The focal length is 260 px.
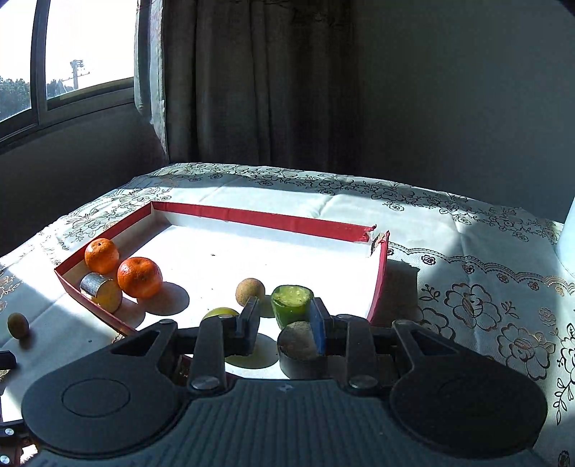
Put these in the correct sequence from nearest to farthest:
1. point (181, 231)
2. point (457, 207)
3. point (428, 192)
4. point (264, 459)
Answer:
point (264, 459) → point (181, 231) → point (457, 207) → point (428, 192)

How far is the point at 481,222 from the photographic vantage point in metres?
0.35

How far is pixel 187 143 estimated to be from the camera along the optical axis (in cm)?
71.0

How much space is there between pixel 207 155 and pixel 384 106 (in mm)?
794

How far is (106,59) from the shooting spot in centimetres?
61.0

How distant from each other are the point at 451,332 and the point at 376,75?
1.15 m

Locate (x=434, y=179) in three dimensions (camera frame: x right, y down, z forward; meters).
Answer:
(0.639, -0.257, 0.999)

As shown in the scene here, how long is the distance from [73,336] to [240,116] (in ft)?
2.51

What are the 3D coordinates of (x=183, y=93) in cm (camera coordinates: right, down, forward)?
(-28.3, -41.0, 63.8)

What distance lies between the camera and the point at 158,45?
54.3 centimetres

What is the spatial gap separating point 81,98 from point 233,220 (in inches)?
30.66

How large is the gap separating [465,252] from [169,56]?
2.649 ft

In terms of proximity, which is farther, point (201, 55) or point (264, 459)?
point (201, 55)

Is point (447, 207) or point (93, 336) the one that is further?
point (447, 207)

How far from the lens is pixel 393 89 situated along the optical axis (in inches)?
37.61

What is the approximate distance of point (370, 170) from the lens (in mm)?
1185

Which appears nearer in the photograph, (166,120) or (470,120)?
(166,120)

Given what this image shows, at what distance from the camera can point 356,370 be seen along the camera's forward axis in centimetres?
6.1

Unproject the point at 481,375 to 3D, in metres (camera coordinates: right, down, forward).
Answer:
(0.050, 0.035, 0.048)

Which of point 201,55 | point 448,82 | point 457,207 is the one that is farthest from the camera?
point 448,82

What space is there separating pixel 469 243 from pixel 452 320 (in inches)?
6.39

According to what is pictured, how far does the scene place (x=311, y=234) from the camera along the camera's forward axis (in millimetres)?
295

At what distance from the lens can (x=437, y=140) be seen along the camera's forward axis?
3.039 feet
